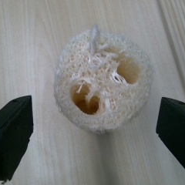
[INFO] object width the pale loofah sponge at (102, 90): 56 millimeters
